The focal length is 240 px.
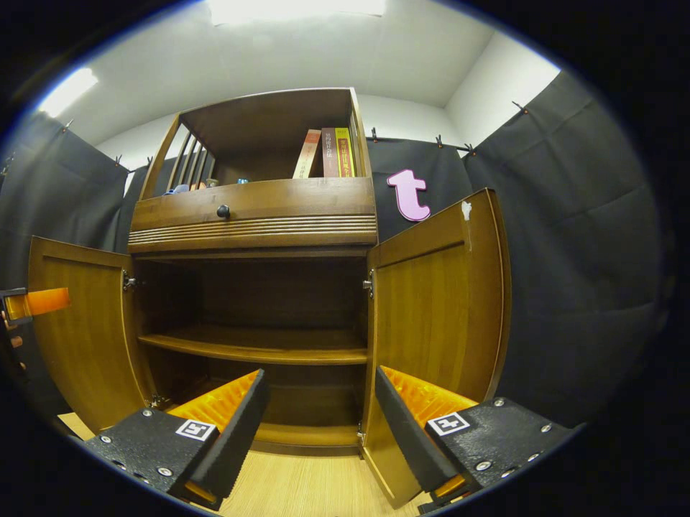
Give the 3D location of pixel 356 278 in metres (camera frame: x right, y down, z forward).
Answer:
(0.040, 0.079, 0.809)

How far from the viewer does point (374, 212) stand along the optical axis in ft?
1.406

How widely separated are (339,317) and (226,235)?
526 millimetres

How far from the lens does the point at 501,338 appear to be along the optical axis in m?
0.118

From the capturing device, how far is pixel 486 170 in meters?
1.008

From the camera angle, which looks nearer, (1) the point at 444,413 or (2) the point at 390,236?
(1) the point at 444,413

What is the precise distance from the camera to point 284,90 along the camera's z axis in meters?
0.550

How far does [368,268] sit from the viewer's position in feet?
1.388

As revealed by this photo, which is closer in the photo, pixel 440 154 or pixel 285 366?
pixel 285 366

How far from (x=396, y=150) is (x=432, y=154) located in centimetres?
21.6

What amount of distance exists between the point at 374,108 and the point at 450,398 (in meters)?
2.538

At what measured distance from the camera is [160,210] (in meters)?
0.394

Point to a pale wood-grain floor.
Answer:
(310,488)

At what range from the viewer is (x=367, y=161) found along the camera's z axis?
1.548ft

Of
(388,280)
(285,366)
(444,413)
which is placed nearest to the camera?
(444,413)

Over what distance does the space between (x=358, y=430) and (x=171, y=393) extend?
0.586 m

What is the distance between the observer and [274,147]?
847 millimetres

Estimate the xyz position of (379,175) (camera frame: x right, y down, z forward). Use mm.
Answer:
(181, -460, 1060)
